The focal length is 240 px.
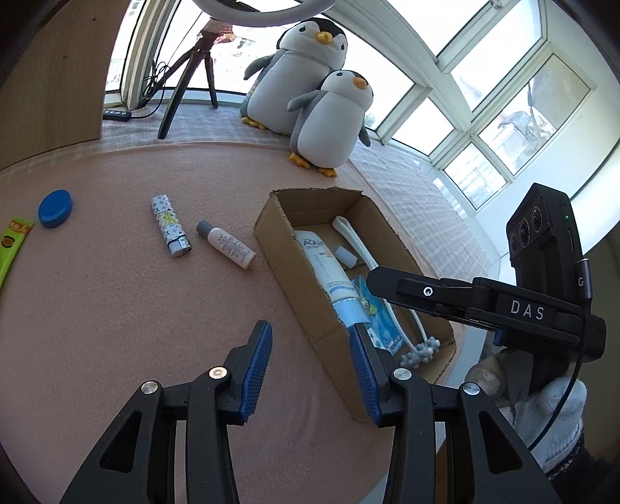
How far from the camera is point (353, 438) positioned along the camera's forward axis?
7.73 inches

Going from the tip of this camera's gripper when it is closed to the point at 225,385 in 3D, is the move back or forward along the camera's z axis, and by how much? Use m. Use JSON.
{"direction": "back", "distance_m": 0.057}

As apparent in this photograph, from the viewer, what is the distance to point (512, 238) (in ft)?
0.530

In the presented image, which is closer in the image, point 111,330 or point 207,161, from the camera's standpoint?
point 111,330

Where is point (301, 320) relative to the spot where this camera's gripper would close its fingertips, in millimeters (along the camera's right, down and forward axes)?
(-10, 23, 109)

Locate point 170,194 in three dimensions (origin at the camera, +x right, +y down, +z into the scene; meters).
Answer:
(-0.172, -0.086, 0.246)

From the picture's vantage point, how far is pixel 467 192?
1.316 m

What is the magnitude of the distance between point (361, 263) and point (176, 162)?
1.007ft

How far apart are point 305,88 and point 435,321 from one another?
0.467 meters

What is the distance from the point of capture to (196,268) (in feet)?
0.719

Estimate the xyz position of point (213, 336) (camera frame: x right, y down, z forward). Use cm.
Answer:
(-8.7, 6.4, 19.3)

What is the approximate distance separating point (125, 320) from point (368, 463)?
27.7 cm

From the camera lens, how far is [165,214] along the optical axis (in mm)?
219

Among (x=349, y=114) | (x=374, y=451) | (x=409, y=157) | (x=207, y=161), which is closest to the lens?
(x=374, y=451)

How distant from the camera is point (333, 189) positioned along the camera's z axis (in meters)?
0.297

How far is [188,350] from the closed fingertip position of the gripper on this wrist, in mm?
119

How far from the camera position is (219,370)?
79mm

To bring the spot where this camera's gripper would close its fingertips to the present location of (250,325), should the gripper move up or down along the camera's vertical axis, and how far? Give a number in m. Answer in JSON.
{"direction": "down", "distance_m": 0.023}

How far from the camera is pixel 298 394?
0.201 metres

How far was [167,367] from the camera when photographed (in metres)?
0.157

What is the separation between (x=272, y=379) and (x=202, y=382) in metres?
0.142

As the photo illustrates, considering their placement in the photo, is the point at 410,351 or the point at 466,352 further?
the point at 466,352

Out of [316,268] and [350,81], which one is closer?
[316,268]

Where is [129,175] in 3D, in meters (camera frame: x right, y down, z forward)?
(-0.234, -0.114, 0.226)

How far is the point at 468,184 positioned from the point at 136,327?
1.762 meters

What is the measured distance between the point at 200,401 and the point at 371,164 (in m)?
0.710

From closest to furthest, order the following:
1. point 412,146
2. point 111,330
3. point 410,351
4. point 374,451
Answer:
1. point 111,330
2. point 374,451
3. point 410,351
4. point 412,146
